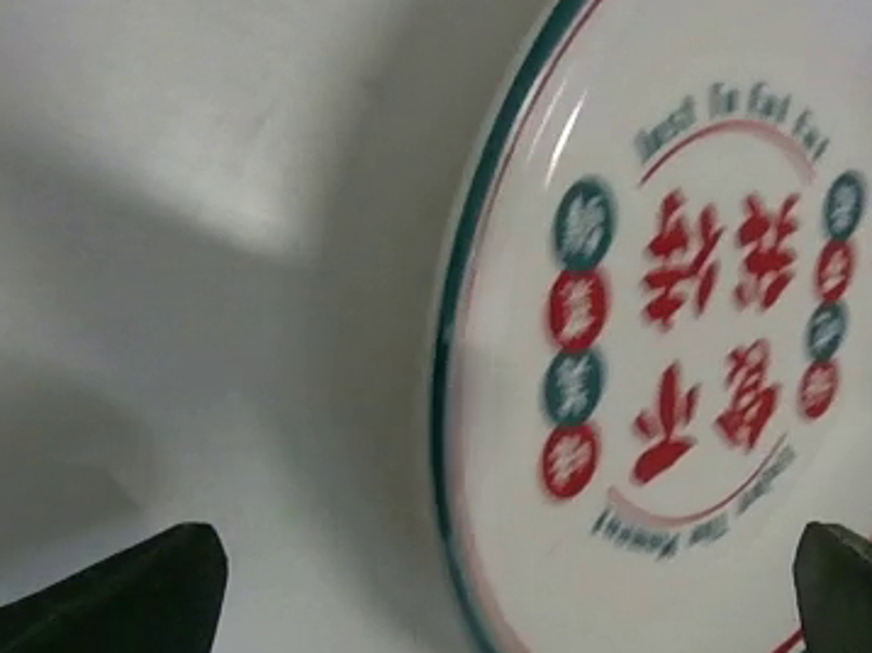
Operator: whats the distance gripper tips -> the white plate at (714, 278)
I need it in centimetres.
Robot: 9.8 cm
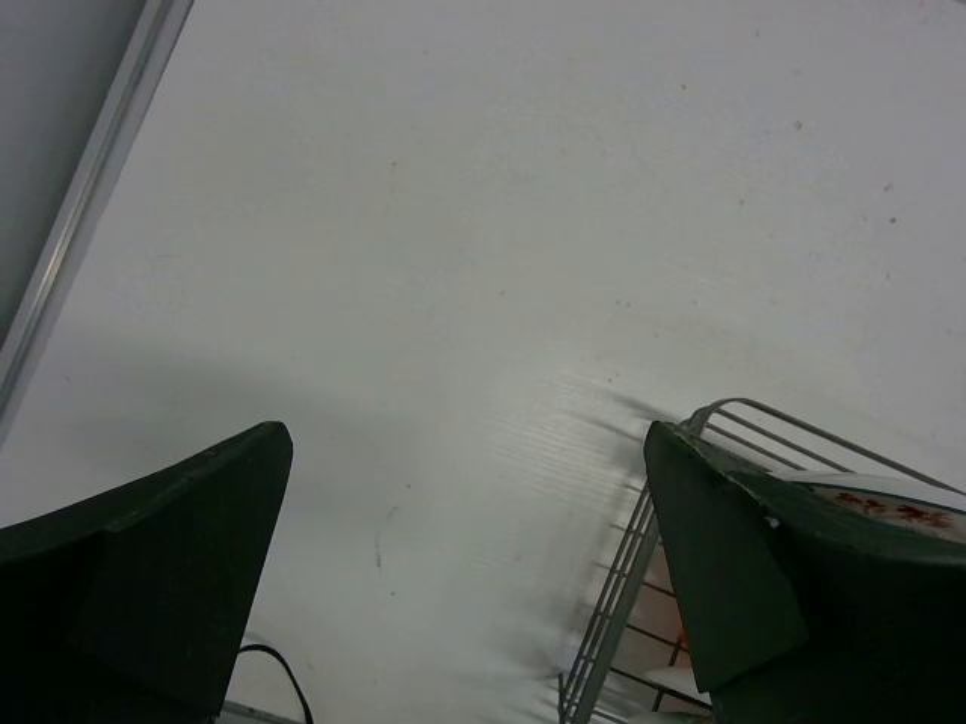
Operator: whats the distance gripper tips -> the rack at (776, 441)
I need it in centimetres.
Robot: 36.6 cm
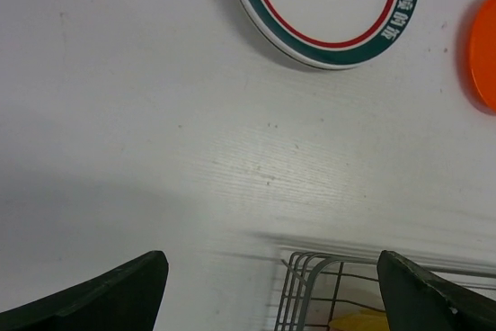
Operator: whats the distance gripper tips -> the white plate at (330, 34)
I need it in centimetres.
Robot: 28.5 cm
